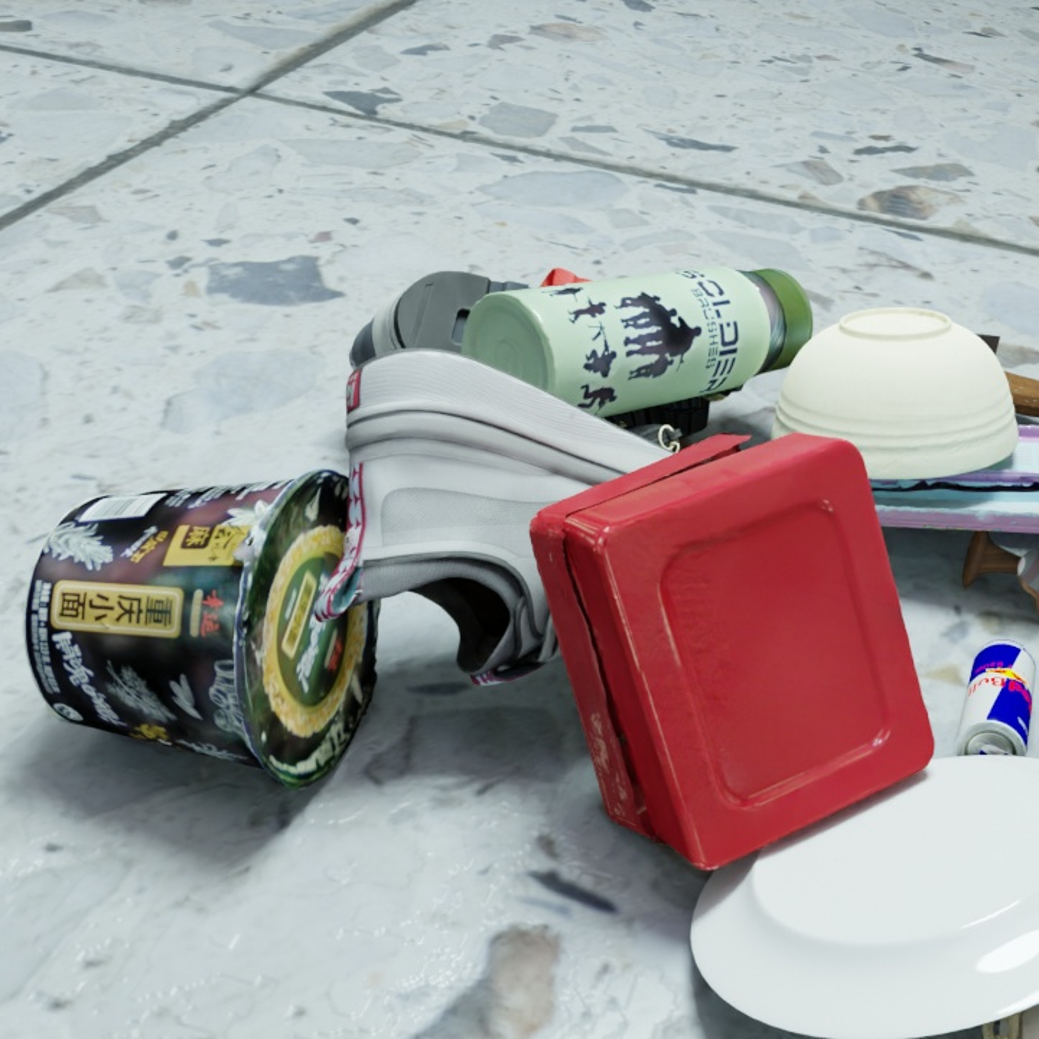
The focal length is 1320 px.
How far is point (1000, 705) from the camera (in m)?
0.63
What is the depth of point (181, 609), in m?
0.53
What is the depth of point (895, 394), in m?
0.77
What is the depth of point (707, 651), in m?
0.51
